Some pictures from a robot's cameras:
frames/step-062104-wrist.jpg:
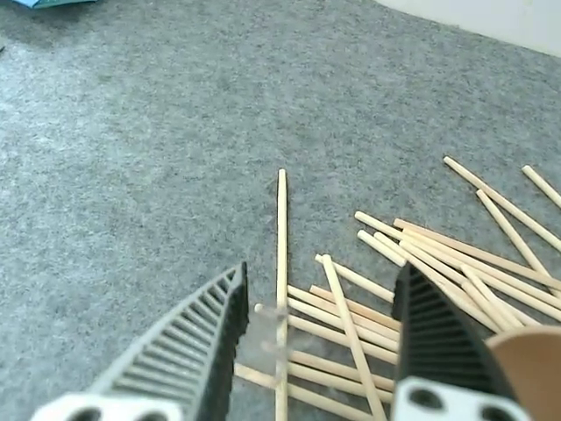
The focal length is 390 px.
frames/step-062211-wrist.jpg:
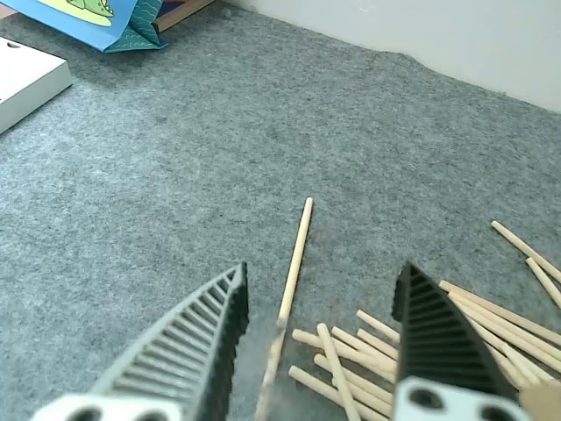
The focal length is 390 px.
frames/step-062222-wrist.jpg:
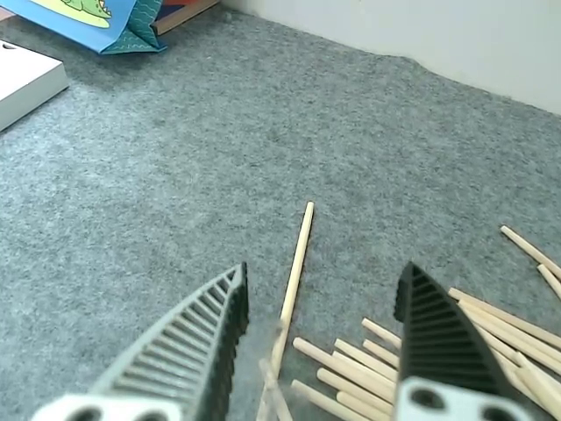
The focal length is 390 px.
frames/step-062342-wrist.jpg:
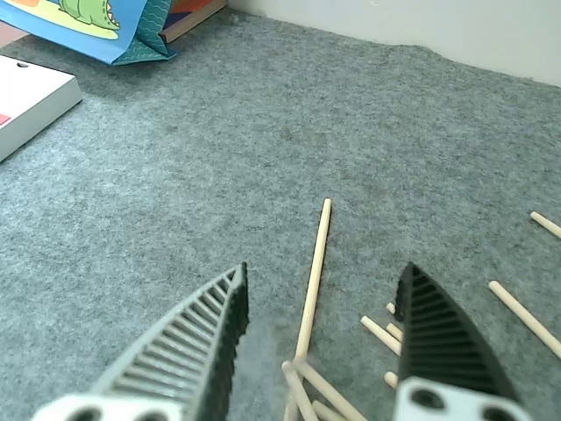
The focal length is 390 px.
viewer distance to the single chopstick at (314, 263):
23.0 cm
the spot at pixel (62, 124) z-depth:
31.7 cm
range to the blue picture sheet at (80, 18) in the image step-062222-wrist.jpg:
33.9 cm
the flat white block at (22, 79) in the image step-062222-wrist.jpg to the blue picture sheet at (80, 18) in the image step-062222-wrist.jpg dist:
8.2 cm
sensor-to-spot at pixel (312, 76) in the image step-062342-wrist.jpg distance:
37.6 cm
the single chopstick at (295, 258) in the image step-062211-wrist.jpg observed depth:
24.7 cm
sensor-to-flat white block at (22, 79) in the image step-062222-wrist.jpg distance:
29.6 cm
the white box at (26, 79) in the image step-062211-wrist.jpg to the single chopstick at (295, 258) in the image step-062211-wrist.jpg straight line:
24.8 cm
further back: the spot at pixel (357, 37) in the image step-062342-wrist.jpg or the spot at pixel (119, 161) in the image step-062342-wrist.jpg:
the spot at pixel (357, 37) in the image step-062342-wrist.jpg
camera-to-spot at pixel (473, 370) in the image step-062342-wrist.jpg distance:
7.9 cm
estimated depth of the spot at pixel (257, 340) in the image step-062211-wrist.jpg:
21.6 cm
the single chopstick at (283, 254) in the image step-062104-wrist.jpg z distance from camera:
23.3 cm
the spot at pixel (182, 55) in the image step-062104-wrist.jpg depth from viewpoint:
33.5 cm
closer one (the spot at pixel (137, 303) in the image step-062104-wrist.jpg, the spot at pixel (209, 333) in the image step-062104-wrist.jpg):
the spot at pixel (209, 333) in the image step-062104-wrist.jpg
